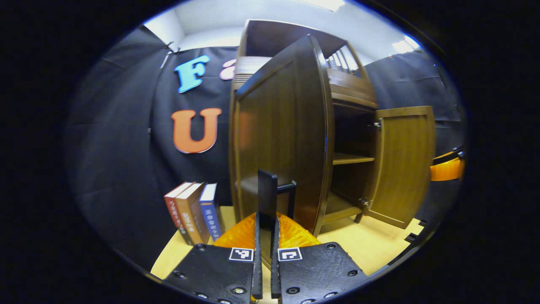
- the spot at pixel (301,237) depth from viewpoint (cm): 8.1
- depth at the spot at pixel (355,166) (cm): 54.3
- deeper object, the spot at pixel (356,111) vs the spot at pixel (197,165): spot at pixel (197,165)
